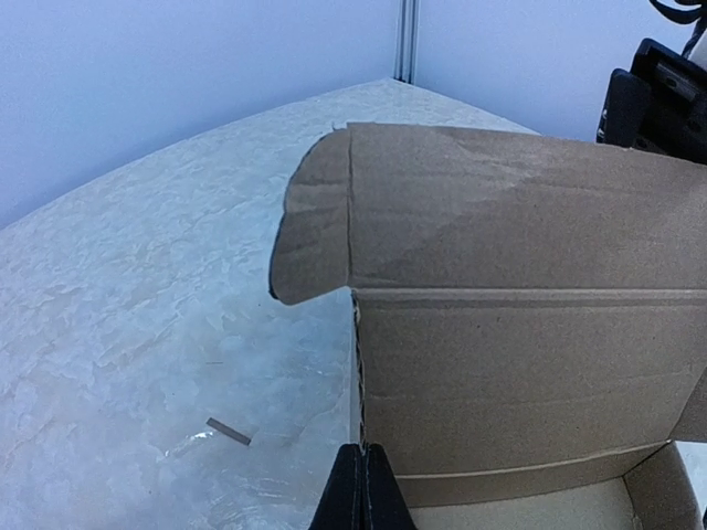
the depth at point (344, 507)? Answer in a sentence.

From the viewpoint of this photo, point (344, 507) is 65 mm away.

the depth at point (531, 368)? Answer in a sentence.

From the viewpoint of this photo, point (531, 368) is 131 mm away.

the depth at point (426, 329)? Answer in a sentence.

From the viewpoint of this photo, point (426, 329) is 124 mm away.

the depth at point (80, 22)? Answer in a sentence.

From the viewpoint of this photo, point (80, 22) is 327 mm away.

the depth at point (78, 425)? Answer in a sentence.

From the viewpoint of this photo, point (78, 425) is 204 mm away.

